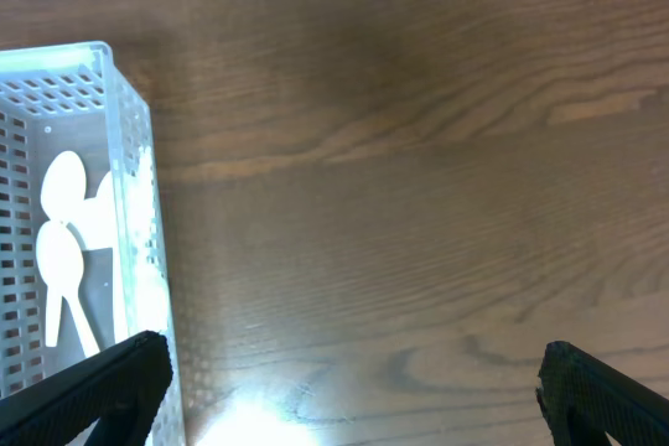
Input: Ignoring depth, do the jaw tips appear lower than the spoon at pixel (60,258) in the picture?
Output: Yes.
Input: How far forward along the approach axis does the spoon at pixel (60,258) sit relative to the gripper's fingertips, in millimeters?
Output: 223 mm or so.
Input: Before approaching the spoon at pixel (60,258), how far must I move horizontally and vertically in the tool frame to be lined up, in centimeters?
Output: It's 25 cm left and 10 cm down.
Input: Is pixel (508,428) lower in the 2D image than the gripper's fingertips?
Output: Yes.
